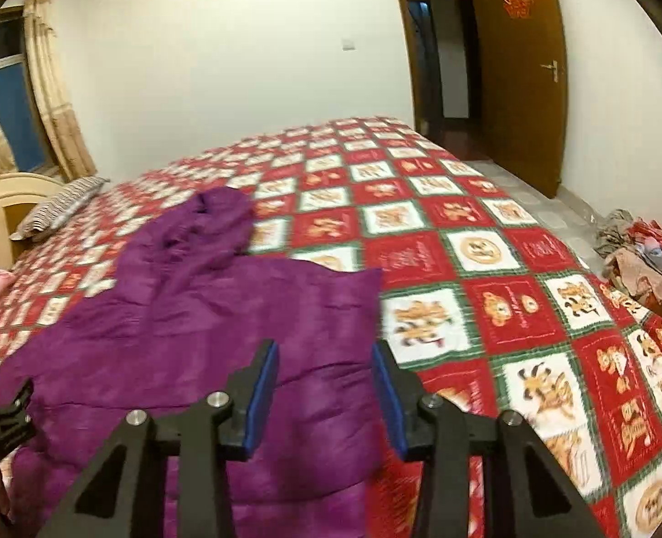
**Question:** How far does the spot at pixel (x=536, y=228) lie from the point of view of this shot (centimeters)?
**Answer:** 31 centimeters

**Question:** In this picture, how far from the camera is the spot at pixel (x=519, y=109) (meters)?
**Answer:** 1.51 meters

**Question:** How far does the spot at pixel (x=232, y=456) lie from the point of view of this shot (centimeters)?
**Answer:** 6 centimeters

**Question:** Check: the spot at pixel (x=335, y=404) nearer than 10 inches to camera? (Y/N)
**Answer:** Y

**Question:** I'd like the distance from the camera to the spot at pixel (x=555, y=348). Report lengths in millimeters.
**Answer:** 180 millimeters

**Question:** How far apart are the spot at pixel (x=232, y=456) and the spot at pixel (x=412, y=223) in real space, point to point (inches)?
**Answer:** 14 inches

